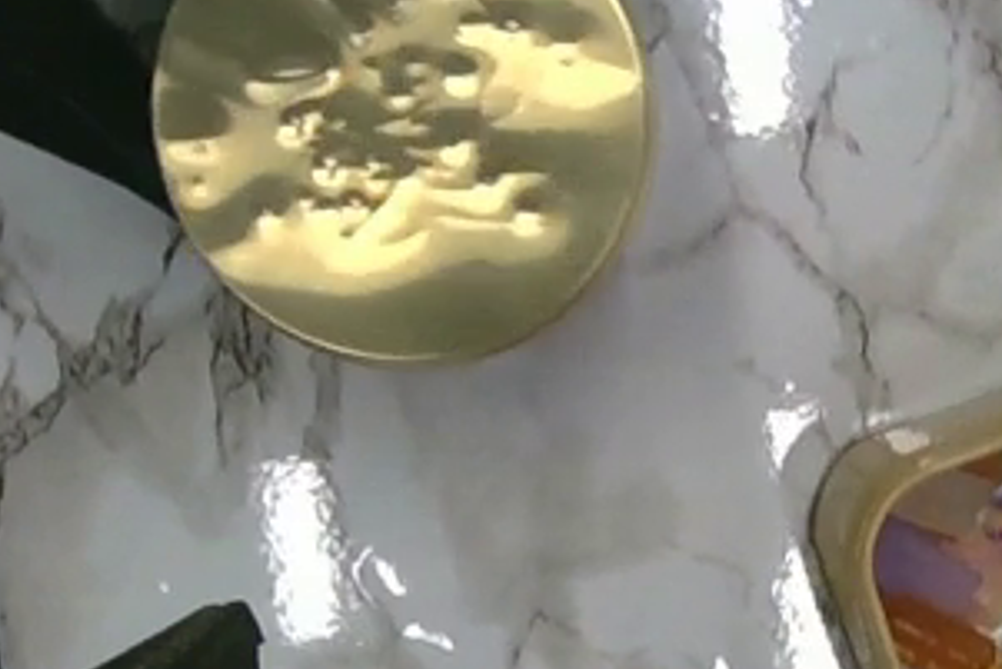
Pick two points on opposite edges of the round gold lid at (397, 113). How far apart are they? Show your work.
Real size: about 8.0 cm
Endpoints: (154, 113), (647, 113)
Size in pixels = 647 - 154 = 493 px
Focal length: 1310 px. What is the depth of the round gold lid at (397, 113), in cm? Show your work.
Depth = focal length * real size / size in pixels = 1310 * 8.0 / 493 = 21.3 cm
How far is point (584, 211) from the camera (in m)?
0.216
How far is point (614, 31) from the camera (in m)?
0.213
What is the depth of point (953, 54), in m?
0.286
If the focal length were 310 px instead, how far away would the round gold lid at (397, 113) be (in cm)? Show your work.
Depth = focal length * real size / size in pixels = 310 * 8.0 / 493 = 5.0 cm
